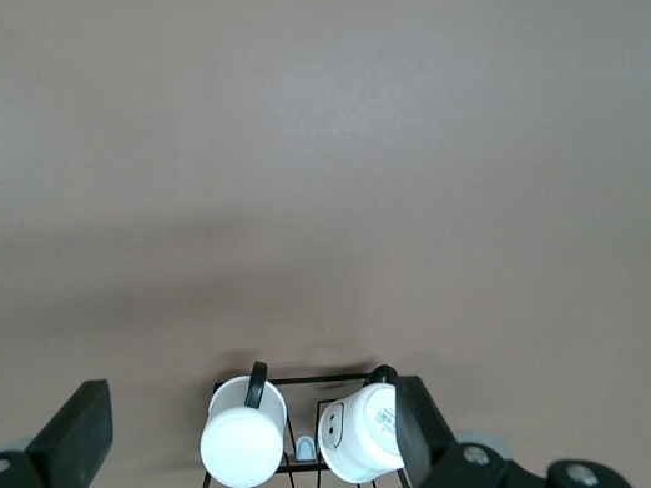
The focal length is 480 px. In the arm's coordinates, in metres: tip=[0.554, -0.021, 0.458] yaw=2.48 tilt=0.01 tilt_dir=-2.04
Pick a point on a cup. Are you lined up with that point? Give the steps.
Cup: pixel (242, 433)
Going straight down, the gripper lands at: (275, 219)
Error right in the picture ≈ -0.035 m
Error up in the picture ≈ -0.206 m
Picture right, in the arm's axes = (cos(yaw), sin(yaw)) = (cos(2.48), sin(2.48)) = (-0.789, 0.614)
Picture up, in the arm's axes = (-sin(yaw), cos(yaw)) = (-0.614, -0.789)
Move = error right * picture right + error up * picture up = -0.035 * (-0.789, 0.614) + (-0.206) * (-0.614, -0.789) = (0.154, 0.141) m
Goal = tip + move = (0.554, -0.021) + (0.154, 0.141) = (0.708, 0.120) m
Distance to move = sqrt(0.154^2 + 0.141^2) = 0.209 m
Lined up (within 0.02 m)? 0.209 >= 0.02, so no
